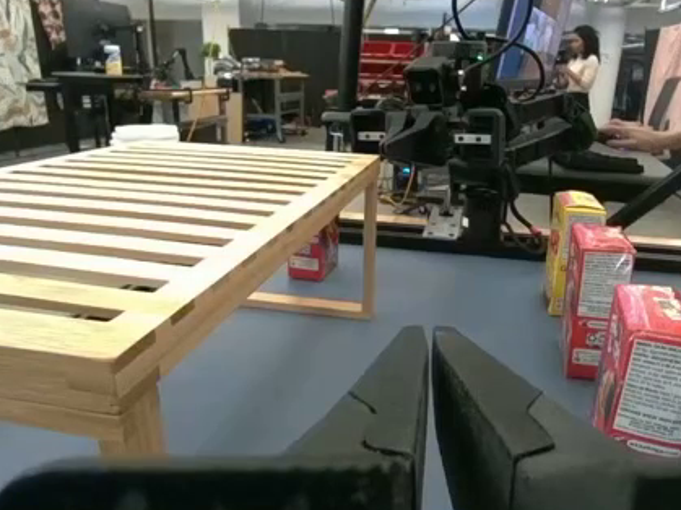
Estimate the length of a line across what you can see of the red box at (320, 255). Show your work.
Physical size ≈ 7.6 cm
Edge pixels: (295, 278), (339, 239)
Size in pixels = √((339 − 295)² + (278 − 239)²) = 59 px
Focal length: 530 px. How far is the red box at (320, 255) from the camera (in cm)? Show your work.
Distance = focal length × physical size / size in pixels = 530 × 7.6 / 59 = 68.3 cm
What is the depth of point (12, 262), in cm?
20.6
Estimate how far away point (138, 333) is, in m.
0.157
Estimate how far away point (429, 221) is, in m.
0.825
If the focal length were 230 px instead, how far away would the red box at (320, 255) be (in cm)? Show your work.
Distance = focal length × physical size / size in pixels = 230 × 7.6 / 59 = 29.6 cm
